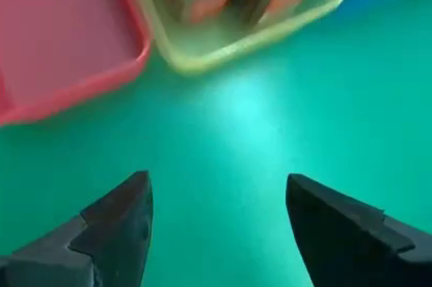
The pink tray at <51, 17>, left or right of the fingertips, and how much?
12.4 centimeters left.
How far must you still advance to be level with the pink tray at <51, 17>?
19.2 centimeters.
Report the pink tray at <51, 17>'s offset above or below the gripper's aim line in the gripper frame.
4.4 centimeters up.
